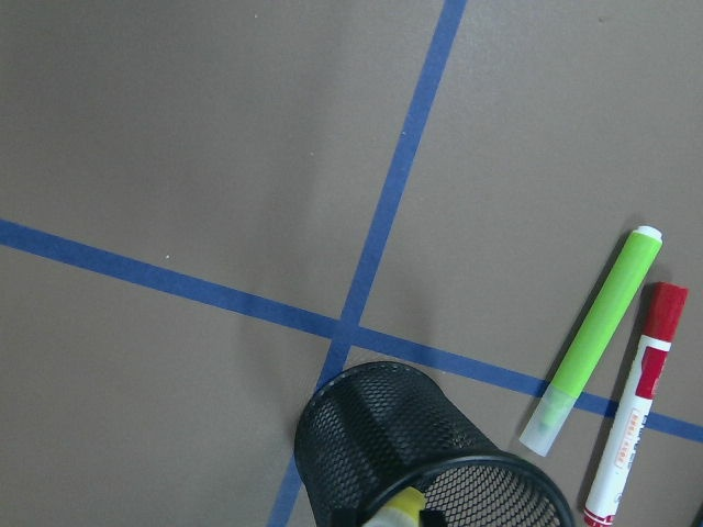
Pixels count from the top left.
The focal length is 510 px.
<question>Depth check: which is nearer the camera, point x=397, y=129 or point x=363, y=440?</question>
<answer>point x=363, y=440</answer>
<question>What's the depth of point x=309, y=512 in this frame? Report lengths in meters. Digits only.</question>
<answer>0.256</answer>
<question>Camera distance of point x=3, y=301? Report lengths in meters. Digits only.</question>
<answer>0.210</answer>
